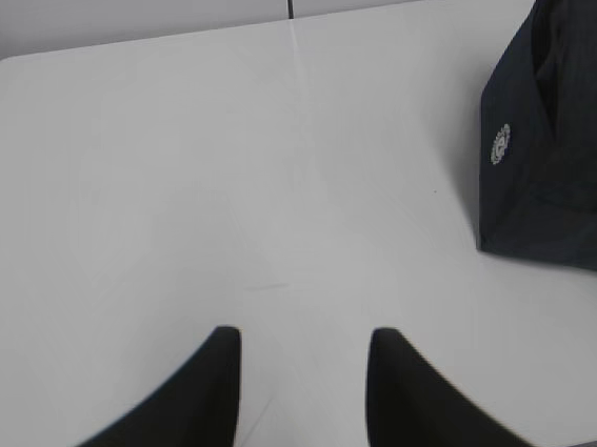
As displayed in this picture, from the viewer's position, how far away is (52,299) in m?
0.370

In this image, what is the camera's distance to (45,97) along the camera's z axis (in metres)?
0.531

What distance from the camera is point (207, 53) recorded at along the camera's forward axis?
0.572 metres

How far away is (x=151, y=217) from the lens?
0.417 m

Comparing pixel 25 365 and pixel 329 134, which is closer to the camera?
pixel 25 365

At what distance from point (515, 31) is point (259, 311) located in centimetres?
43.5

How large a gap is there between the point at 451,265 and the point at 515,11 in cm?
37.7

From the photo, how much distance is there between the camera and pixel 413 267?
0.374m

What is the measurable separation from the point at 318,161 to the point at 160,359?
0.210m

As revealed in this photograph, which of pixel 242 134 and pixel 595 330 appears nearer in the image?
pixel 595 330

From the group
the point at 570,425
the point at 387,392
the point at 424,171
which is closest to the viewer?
the point at 387,392

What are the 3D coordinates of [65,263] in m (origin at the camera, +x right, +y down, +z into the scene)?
(-0.175, 0.030, 0.390)

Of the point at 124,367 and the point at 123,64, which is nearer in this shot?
the point at 124,367

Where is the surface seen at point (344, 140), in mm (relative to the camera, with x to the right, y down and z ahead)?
(42, -75, 466)

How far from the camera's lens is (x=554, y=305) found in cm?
35.2

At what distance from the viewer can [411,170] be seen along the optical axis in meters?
0.437

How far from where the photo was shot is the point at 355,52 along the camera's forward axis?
55.9cm

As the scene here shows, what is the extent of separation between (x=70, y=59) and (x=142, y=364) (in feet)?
1.306

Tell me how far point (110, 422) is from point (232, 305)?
0.102 metres

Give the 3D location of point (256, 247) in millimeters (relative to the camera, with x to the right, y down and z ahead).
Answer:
(-32, 18, 392)

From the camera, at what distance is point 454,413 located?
81mm

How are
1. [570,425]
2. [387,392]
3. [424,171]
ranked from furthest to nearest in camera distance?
[424,171], [570,425], [387,392]

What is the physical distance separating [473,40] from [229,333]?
0.542m
